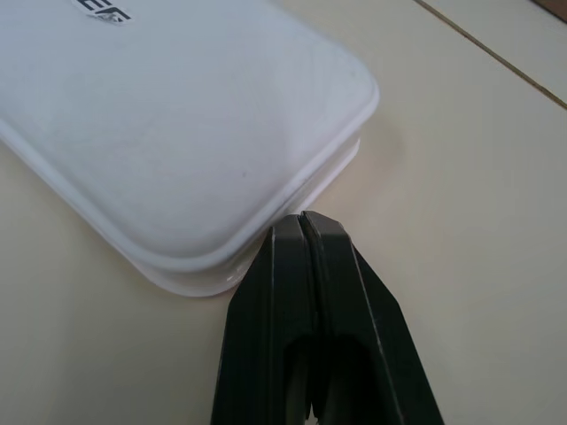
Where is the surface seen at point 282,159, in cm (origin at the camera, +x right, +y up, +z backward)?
(0.1, 1.4, -9.2)

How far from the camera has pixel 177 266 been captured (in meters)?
0.08

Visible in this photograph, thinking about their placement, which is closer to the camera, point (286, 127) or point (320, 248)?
point (320, 248)

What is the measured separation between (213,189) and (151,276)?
0.03 m

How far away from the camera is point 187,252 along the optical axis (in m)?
0.08

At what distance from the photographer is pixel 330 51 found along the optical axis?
0.11m

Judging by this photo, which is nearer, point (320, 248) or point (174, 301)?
point (320, 248)

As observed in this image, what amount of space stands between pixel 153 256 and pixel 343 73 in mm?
78

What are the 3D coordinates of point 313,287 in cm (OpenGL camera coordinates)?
(0.6, -1.4, -6.3)

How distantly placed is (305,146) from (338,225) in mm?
29

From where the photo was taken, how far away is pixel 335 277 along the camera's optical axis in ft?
0.21

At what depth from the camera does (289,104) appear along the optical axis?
0.334 ft

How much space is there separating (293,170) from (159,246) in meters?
0.04

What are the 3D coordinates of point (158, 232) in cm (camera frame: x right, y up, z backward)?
(-2.7, -0.5, -7.9)

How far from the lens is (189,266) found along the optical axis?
78 millimetres

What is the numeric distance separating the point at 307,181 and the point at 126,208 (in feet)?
0.15

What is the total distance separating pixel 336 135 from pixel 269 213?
32mm

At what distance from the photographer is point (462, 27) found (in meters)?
0.19

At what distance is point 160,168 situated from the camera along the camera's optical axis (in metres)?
0.09

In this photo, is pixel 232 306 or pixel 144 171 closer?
pixel 232 306

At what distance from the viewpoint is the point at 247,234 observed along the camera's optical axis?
0.269 feet
